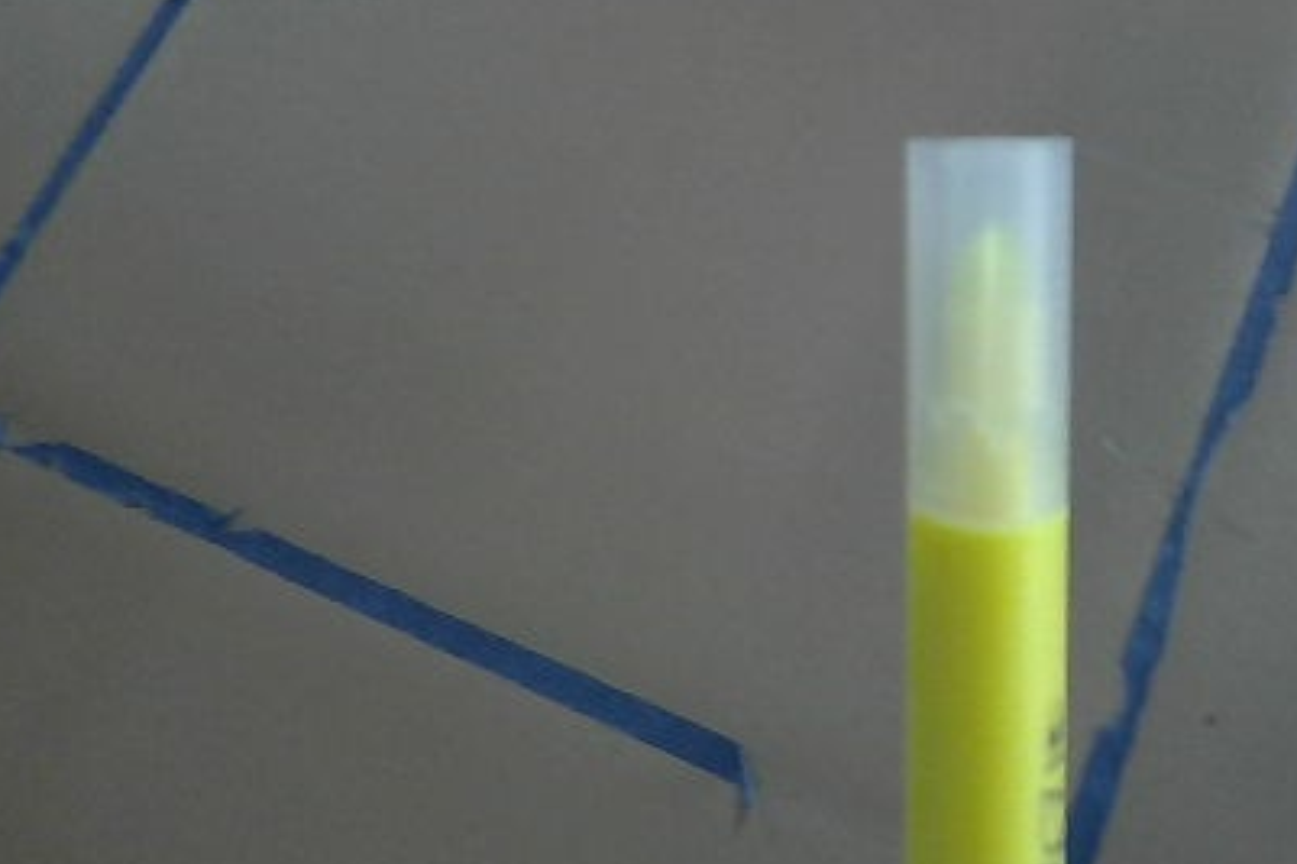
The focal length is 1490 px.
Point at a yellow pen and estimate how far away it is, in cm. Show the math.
Position in the image: (988, 202)
Opposite edges: (910, 590), (1065, 590)
Span in pixels = 1065 - 910 = 155 px
Actual span: about 1.3 cm
Distance = focal length * actual span / span in pixels = 1490 * 1.3 / 155 = 12.5 cm
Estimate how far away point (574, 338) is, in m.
0.472
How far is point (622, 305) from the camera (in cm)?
47.3
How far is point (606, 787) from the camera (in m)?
0.409
